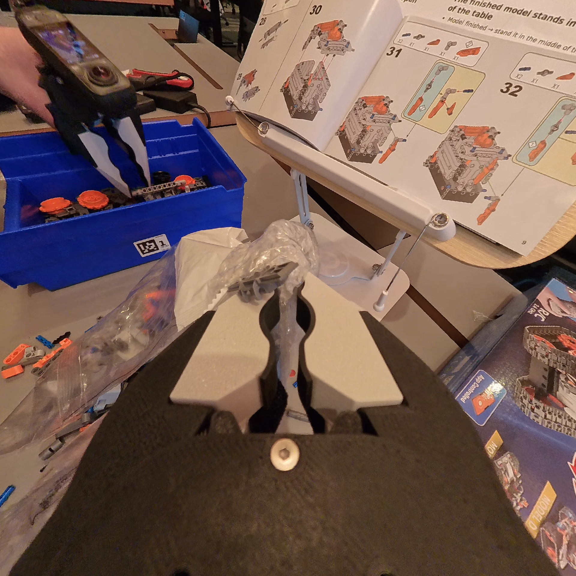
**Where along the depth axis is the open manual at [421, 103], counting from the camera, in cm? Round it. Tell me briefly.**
Roughly 20cm.

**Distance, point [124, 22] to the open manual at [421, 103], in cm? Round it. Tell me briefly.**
They're about 158cm apart.

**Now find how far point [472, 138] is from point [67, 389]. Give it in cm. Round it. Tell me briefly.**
My estimate is 43cm.

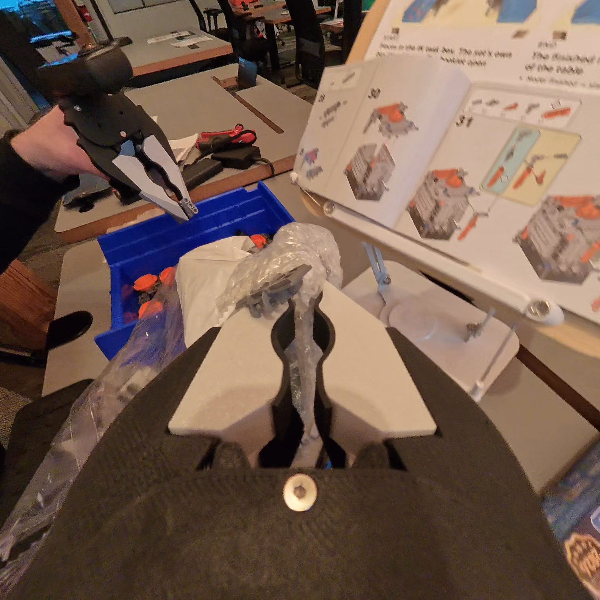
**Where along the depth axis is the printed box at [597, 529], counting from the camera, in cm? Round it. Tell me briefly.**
Roughly 19cm.

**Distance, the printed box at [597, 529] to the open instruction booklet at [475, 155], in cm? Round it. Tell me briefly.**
They're about 29cm apart.

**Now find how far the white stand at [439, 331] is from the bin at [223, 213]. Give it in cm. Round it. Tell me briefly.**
My estimate is 40cm.

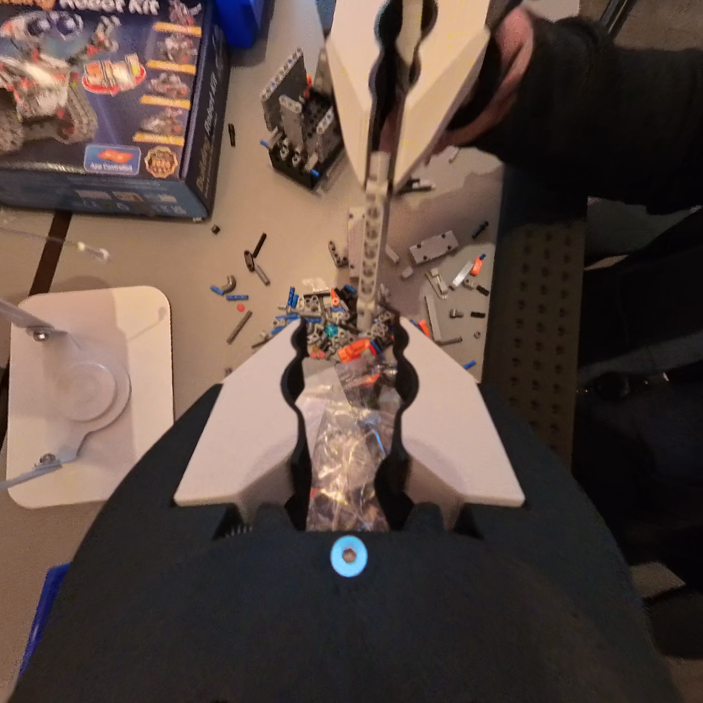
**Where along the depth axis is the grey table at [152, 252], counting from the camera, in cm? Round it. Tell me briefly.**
Roughly 34cm.

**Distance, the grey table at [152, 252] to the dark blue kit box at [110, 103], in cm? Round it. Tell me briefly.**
They're about 14cm apart.

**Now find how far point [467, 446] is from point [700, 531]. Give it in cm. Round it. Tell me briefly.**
My estimate is 35cm.

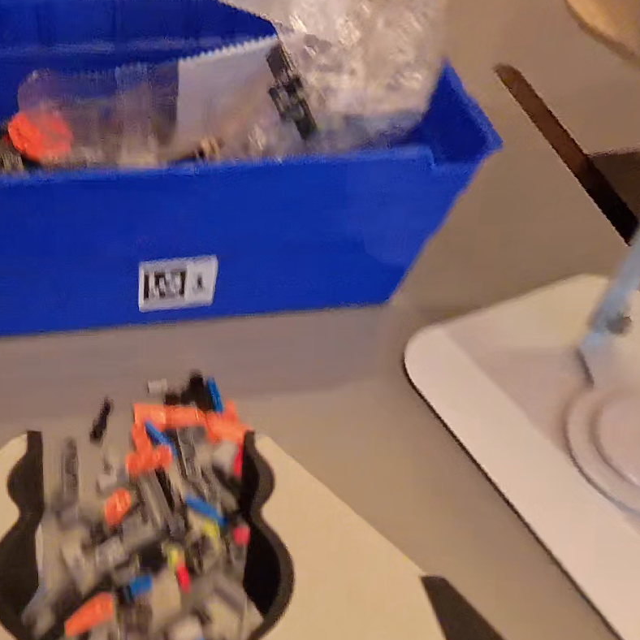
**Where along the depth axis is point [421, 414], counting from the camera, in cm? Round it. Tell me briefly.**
Roughly 37cm.

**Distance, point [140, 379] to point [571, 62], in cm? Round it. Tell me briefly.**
They're about 48cm apart.

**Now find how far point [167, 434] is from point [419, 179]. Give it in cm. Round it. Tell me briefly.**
My estimate is 16cm.

